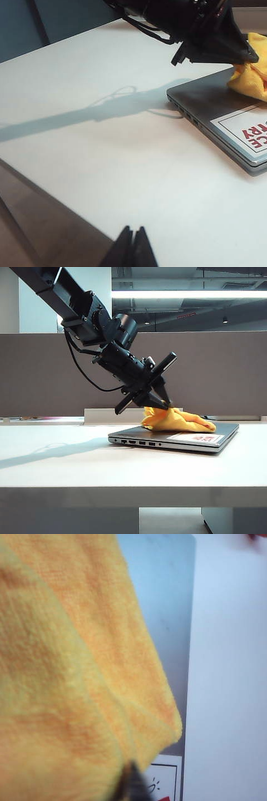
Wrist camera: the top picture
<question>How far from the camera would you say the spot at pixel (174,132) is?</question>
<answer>It's about 39.7 centimeters away.</answer>
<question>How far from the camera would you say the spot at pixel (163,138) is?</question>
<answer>It's about 39.1 centimeters away.</answer>
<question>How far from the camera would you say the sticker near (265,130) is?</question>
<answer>It's about 32.5 centimeters away.</answer>
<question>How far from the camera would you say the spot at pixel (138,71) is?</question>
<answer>It's about 62.1 centimeters away.</answer>
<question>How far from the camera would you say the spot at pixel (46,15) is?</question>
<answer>It's about 210.5 centimeters away.</answer>
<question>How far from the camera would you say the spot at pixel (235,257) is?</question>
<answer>It's about 22.7 centimeters away.</answer>
